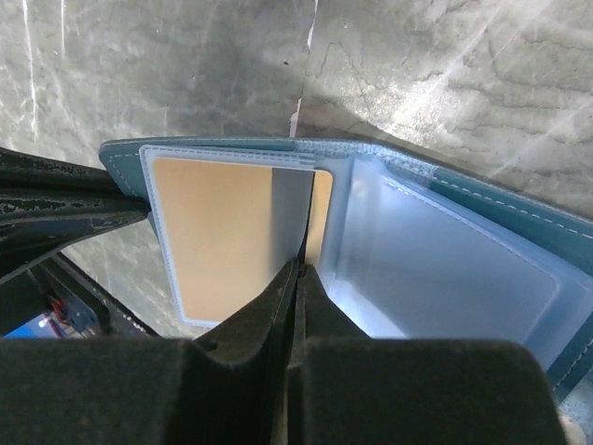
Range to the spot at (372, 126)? 4.7 inches from the camera.
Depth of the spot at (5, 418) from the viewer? Close to 1.2 inches.
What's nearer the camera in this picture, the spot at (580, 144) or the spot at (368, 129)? It's the spot at (580, 144).
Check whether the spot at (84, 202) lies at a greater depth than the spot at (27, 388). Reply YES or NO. YES.
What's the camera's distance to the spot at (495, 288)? It's about 4.3 inches away.
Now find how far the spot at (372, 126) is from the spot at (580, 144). Around 2.1 inches.
